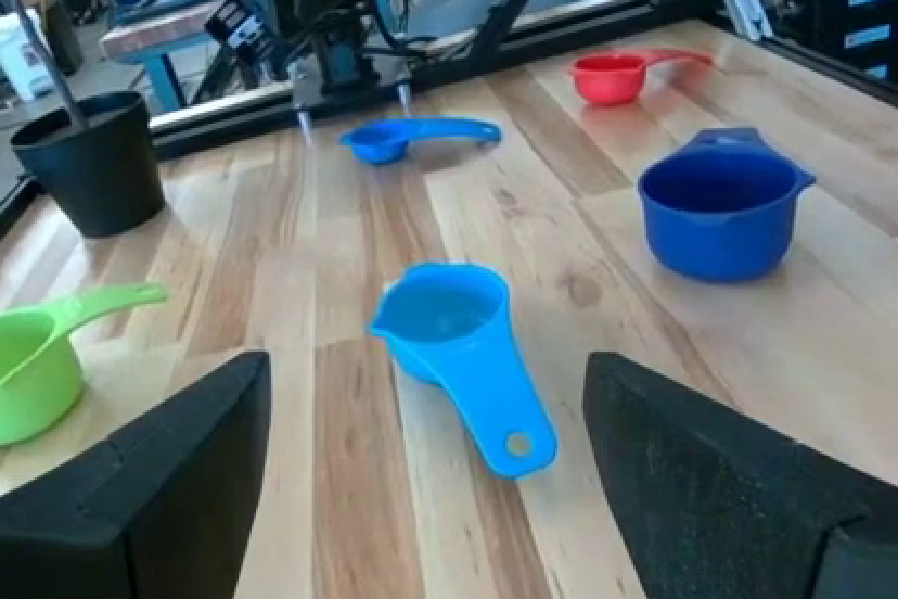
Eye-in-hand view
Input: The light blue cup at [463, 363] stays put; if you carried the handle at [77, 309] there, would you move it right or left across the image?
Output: Right
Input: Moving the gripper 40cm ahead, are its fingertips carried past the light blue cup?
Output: Yes
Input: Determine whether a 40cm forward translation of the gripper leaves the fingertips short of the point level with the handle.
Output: No
